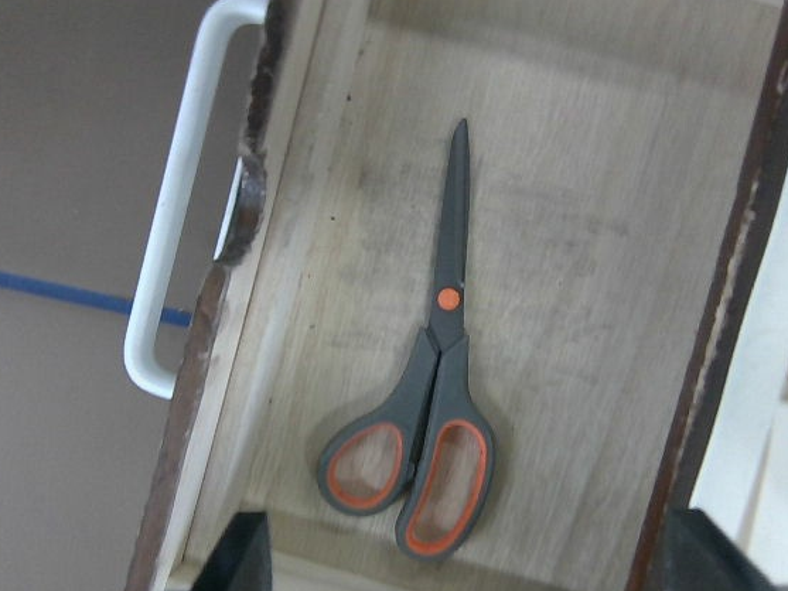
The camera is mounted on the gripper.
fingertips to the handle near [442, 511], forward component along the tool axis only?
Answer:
12.8 cm
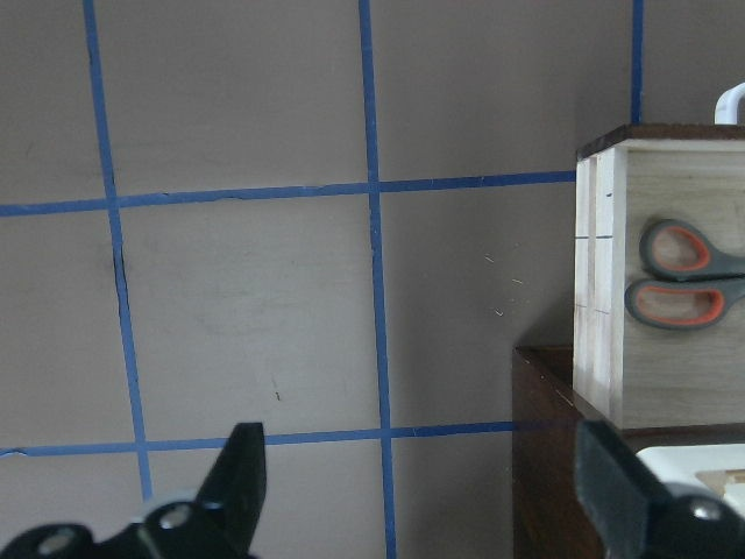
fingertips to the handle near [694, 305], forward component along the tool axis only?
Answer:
22.5 cm
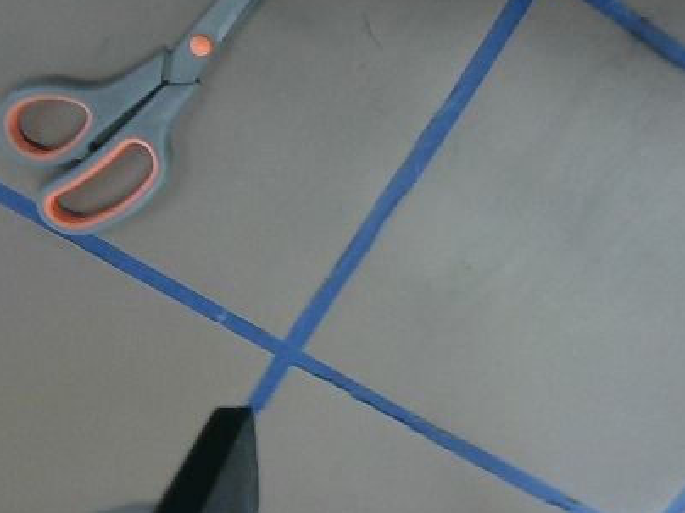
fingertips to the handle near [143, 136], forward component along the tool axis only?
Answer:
21.9 cm
